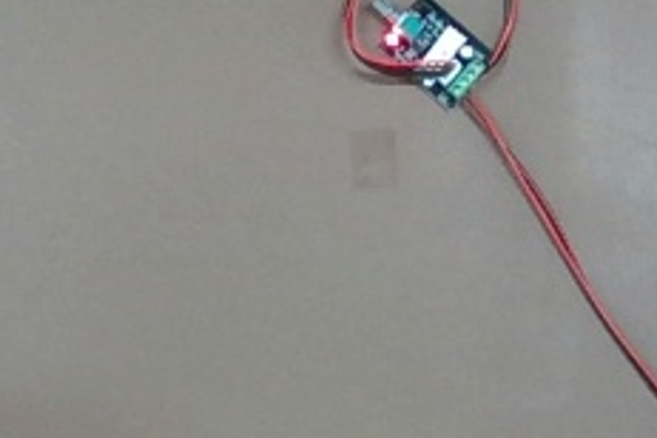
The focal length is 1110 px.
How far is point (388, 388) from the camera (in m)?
0.575
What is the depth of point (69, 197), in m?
0.567
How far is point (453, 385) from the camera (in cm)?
57.4
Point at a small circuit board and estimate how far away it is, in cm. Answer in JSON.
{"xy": [425, 32], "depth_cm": 54.7}
